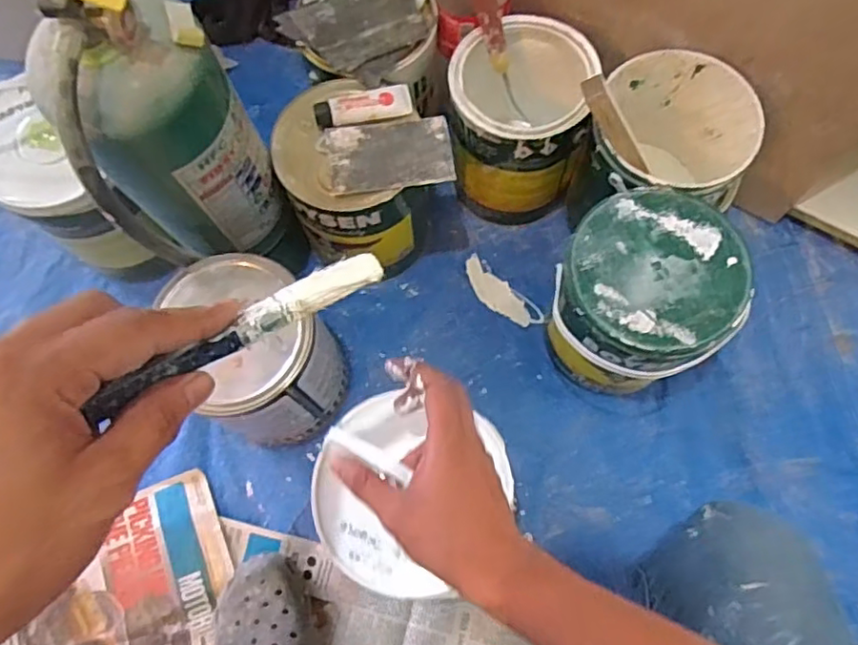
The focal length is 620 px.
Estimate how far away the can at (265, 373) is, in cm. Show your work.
Endpoints: (216, 255), (292, 444)
True size ≈ 22.5 cm
Size in the image = √((292 - 216)² + (444 - 255)²) = 204 px
Distance = focal length × true size / size in the image = 620 × 22.5 / 204 = 68.4 cm
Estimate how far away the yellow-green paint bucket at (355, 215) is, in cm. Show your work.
Endpoints: (294, 98), (404, 269)
True size ≈ 24.6 cm
Size in the image = √((404 - 294)² + (269 - 98)²) = 203 px
Distance = focal length × true size / size in the image = 620 × 24.6 / 203 = 75.1 cm
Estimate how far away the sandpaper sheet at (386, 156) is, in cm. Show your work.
Endpoints: (327, 163), (452, 148)
True size ≈ 13.2 cm
Size in the image = √((452 - 327)² + (163 - 148)²) = 126 px
Distance = focal length × true size / size in the image = 620 × 13.2 / 126 = 65.0 cm
